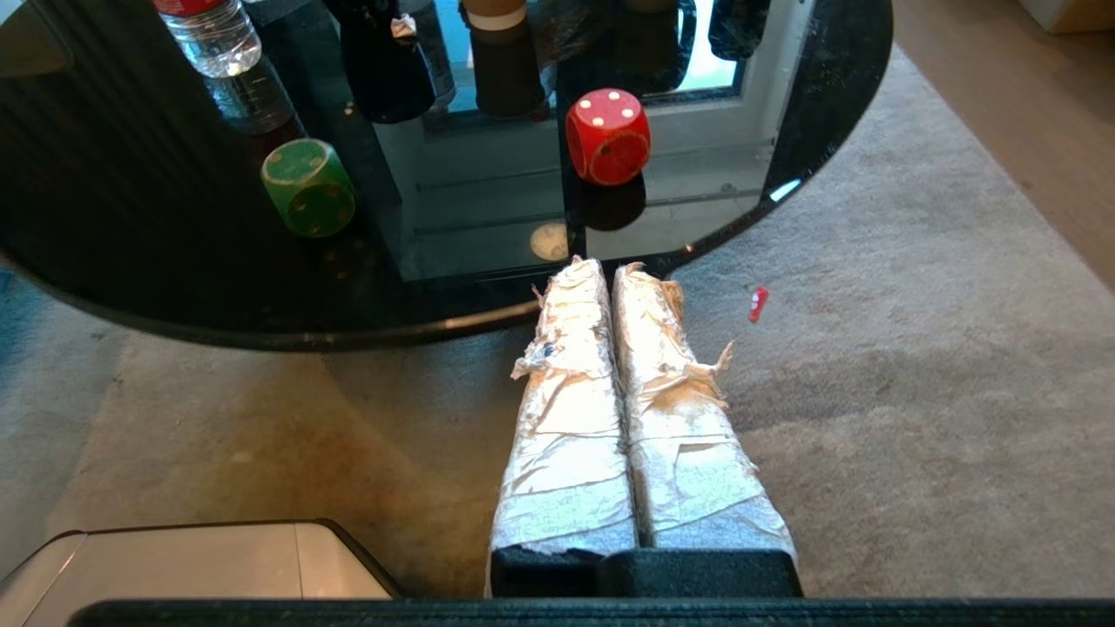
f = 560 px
> What's the grasp width for the green die at (303, 175)? Reply in plain English.
Just about 2.0 inches.
> distance from the red die at (605, 118) to the green die at (303, 175)? Reply in plain English.
7.8 inches
> How far is the green die at (303, 175) from me, looking through this camera? Reply in plain English.
Estimated at 13.9 inches.
